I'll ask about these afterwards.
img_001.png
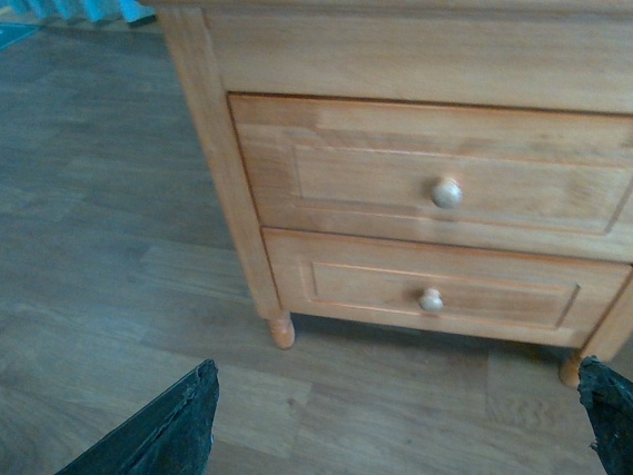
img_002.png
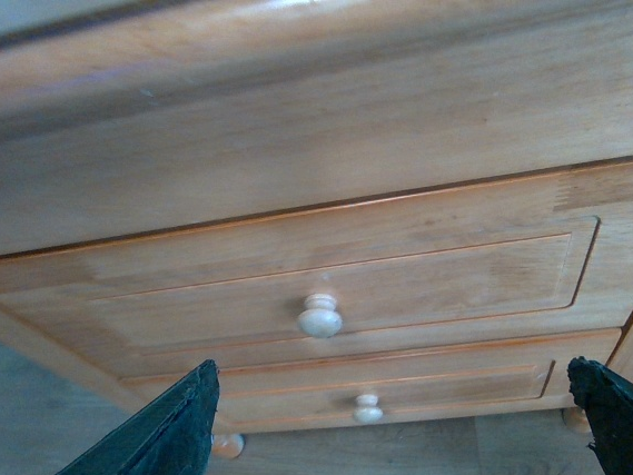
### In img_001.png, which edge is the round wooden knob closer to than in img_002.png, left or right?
Right.

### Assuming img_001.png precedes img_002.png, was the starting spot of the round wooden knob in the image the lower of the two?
No.

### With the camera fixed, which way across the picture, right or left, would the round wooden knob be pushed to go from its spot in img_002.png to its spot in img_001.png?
Right.

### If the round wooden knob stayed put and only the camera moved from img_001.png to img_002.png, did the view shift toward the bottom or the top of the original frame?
The top.

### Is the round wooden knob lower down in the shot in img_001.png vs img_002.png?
No.

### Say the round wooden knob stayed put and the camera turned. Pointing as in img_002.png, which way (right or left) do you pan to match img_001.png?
Left.

